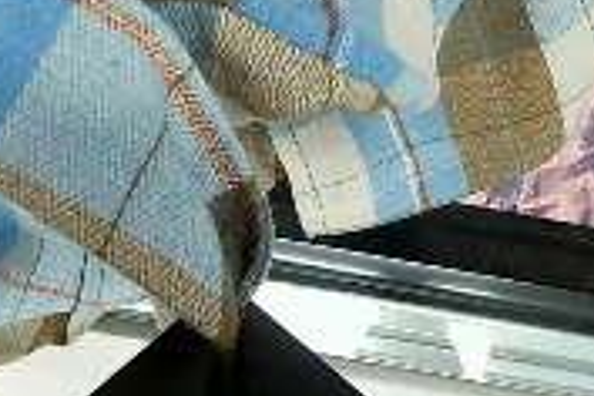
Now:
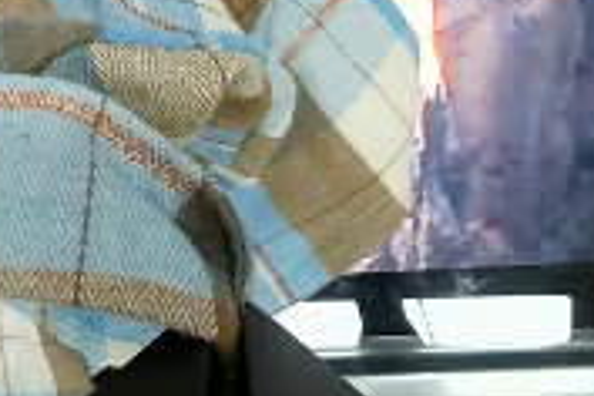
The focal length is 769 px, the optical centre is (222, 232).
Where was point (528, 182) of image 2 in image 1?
out of view
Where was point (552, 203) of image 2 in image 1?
out of view
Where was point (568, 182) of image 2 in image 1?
out of view
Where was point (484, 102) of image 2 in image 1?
out of view
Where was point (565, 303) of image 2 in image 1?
out of view
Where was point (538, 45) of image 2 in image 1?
out of view
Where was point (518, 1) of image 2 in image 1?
out of view
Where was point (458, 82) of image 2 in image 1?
out of view
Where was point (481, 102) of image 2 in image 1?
out of view
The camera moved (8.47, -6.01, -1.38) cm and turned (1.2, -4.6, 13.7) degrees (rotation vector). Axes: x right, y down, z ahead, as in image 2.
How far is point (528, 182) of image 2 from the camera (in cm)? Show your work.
Match in image 1: out of view, so can't triangulate
Depth ≈ 35.7 cm
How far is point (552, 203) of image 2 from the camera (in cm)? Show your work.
Match in image 1: out of view, so can't triangulate
Depth ≈ 36.0 cm
